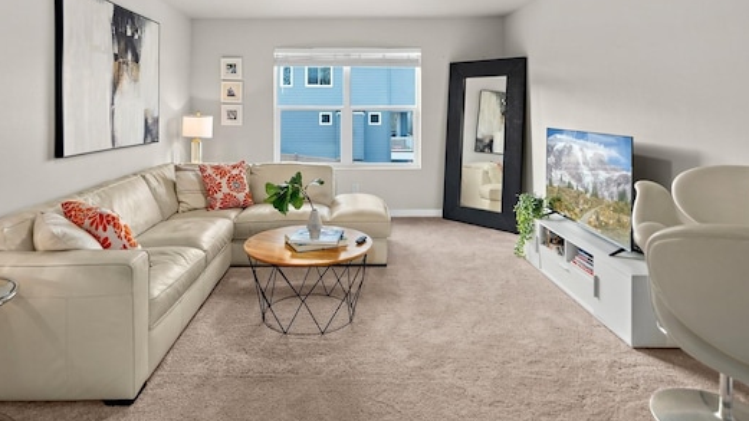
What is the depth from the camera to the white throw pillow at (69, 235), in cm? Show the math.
Edges: (33, 246), (101, 246)
Physical size across the line of sight ≈ 31.7 cm
Apparent size = 101 - 33 = 68 px
Focal length ≈ 570 px
Distance from the camera = focal length * physical size / apparent size = 570 * 31.7 / 68 = 265.7 cm
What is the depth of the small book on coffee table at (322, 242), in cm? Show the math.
Edges: (285, 241), (345, 236)
Physical size across the line of sight ≈ 37.3 cm
Apparent size = sqrt((345 - 285)^2 + (241 - 236)^2) = 60 px
Distance from the camera = focal length * physical size / apparent size = 570 * 37.3 / 60 = 354.4 cm
